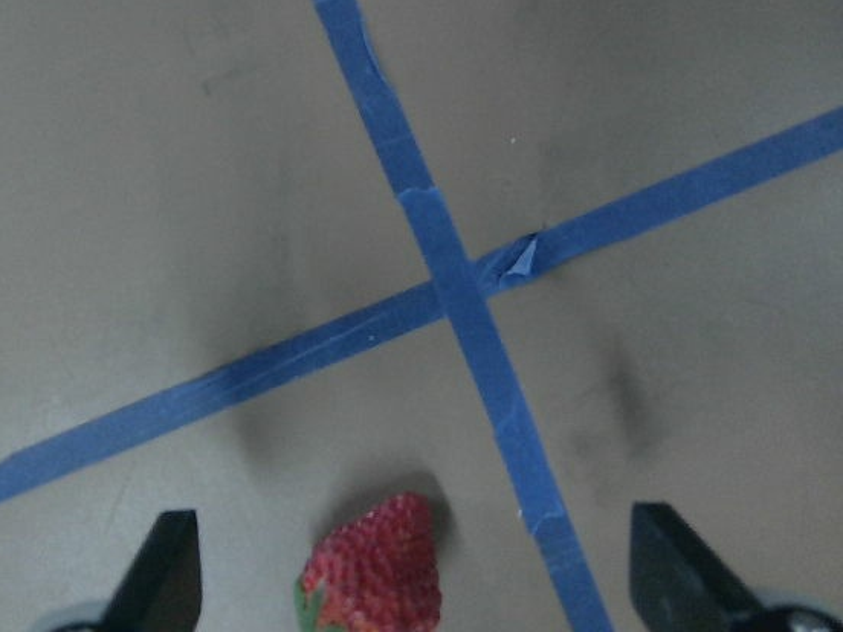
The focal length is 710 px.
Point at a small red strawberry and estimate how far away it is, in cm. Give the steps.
Pixel: (370, 579)
Edges: (307, 562), (434, 562)
Span in the image = 434 - 307 = 127 px
Actual span ≈ 2.8 cm
Distance = focal length · actual span / span in the image = 710 · 2.8 / 127 = 15.7 cm
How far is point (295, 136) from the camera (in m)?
0.171
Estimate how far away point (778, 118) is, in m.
0.175
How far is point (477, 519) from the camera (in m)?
0.176
